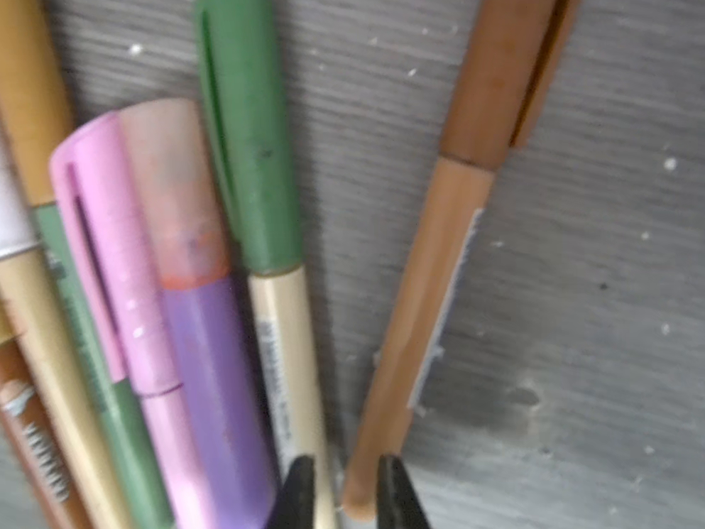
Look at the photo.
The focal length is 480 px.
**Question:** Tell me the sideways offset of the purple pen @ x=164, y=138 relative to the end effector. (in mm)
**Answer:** Left: 40 millimeters.

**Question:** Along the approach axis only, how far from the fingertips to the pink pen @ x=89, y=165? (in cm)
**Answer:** 2.6 centimeters.

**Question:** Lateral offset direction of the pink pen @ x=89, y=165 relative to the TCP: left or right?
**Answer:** Left.

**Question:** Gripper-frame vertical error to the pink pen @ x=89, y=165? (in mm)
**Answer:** Up: 52 millimeters.

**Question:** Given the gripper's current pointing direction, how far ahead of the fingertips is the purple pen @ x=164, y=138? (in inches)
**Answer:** 1.2 inches.

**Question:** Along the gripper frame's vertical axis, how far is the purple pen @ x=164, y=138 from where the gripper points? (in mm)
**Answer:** Up: 56 millimeters.

